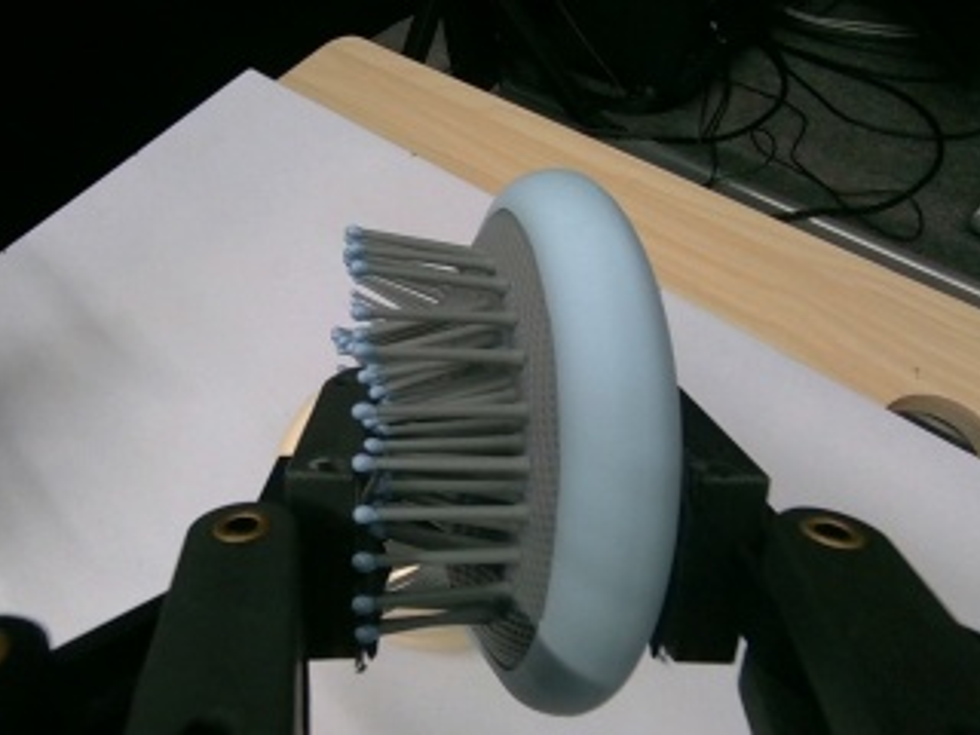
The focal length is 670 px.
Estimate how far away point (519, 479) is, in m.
0.079
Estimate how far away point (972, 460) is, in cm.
29.2
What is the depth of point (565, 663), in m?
0.071
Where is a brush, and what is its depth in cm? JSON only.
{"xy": [506, 344], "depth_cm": 8.6}
